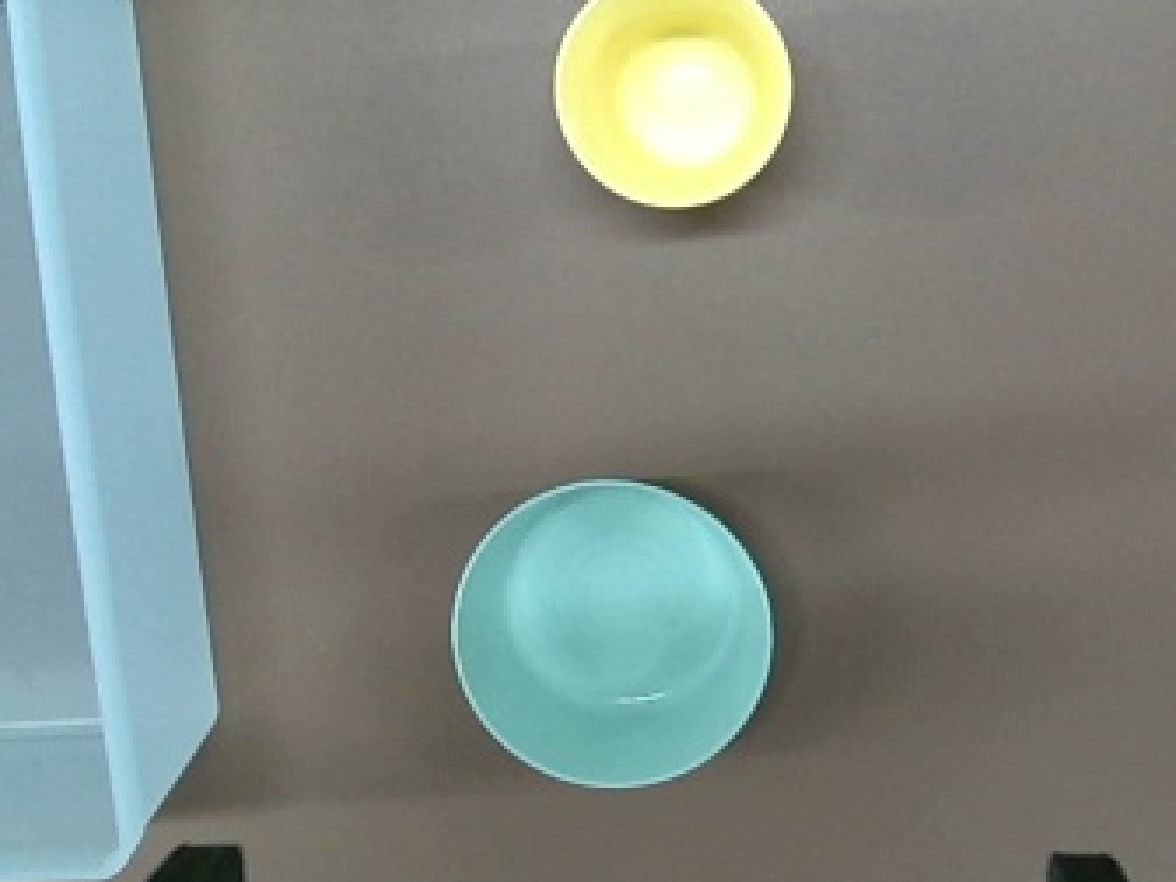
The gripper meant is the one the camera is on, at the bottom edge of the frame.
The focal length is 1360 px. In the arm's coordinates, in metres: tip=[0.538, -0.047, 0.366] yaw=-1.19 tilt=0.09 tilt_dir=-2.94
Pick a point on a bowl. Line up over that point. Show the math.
Bowl: at (614, 628)
Spot straight below the gripper: (728, 350)
Gap right in the image ≈ -0.049 m
Gap up in the image ≈ -0.114 m
Image right, in the arm's axes = (cos(yaw), sin(yaw)) = (cos(-1.19), sin(-1.19)) = (0.372, -0.928)
Image up, in the arm's axes = (-sin(yaw), cos(yaw)) = (0.928, 0.372)
Move = gap right × image right + gap up × image up = -0.049 × (0.372, -0.928) + (-0.114) × (0.928, 0.372) = (-0.124, 0.003) m
New position = tip + move = (0.538, -0.047) + (-0.124, 0.003) = (0.414, -0.044) m
Distance to move = √((-0.124)² + 0.003²) = 0.124 m
Lined up before moving (within 0.02 m)? 0.124 ≥ 0.02, so no
